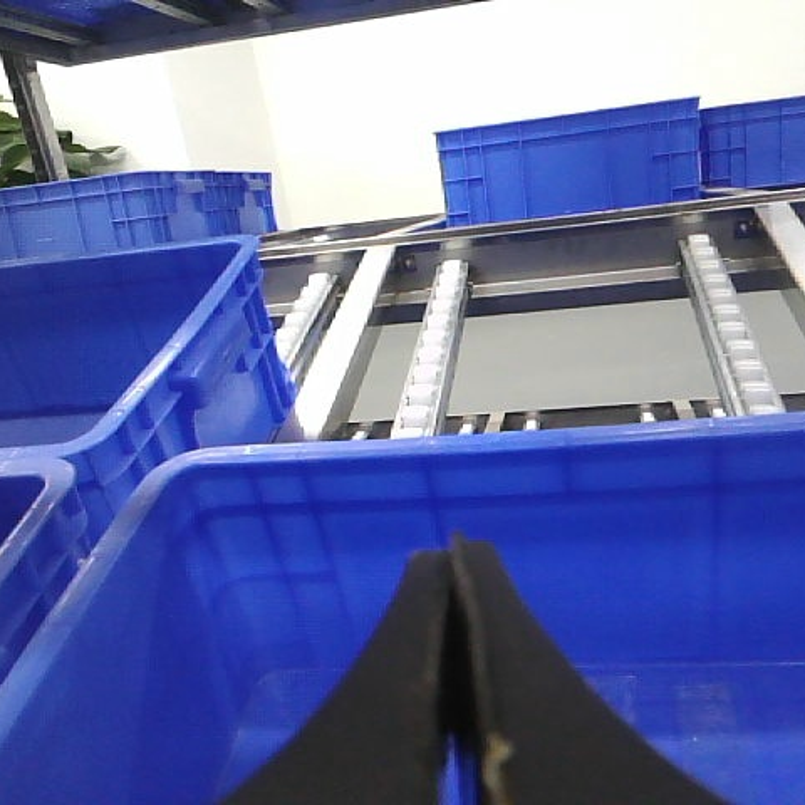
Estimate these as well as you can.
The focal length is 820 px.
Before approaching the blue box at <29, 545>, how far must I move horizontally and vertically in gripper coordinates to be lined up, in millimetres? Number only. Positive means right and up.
-199, -142
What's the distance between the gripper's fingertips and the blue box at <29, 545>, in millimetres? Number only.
347
